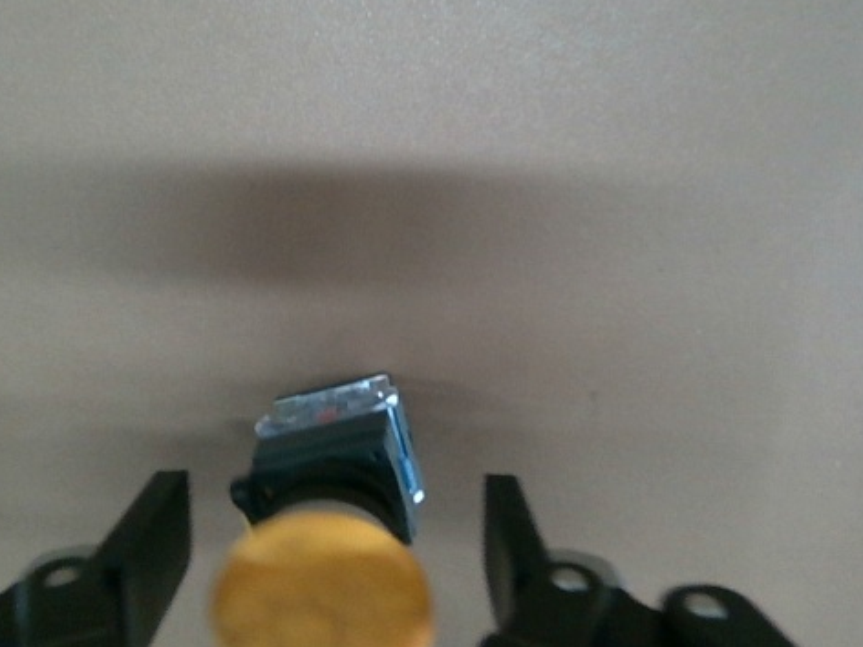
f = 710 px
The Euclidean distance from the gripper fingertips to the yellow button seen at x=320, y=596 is 4.8 cm.
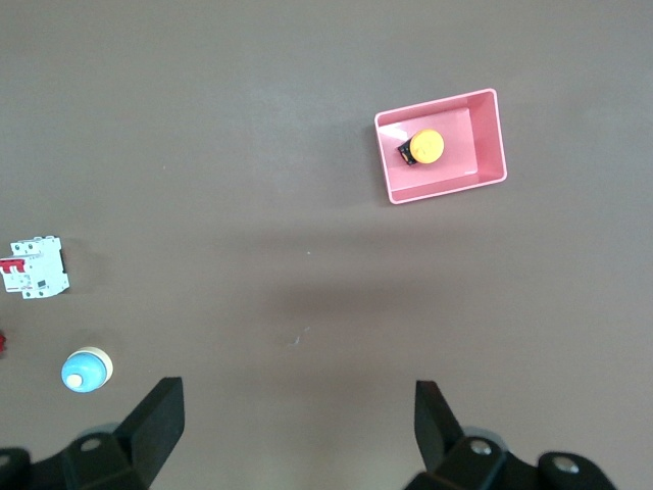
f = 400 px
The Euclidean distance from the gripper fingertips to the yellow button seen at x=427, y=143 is 36.2 cm.
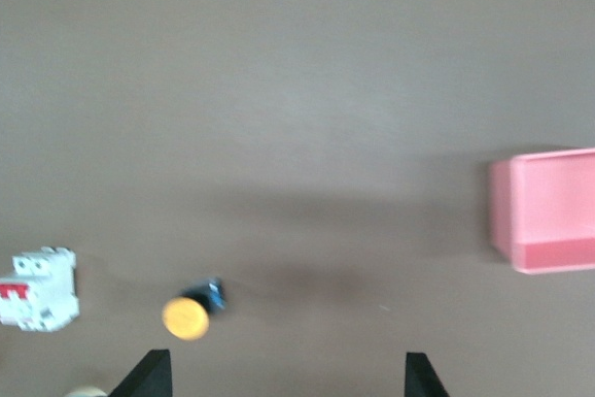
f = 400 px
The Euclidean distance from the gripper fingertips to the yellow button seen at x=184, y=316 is 23.9 cm.
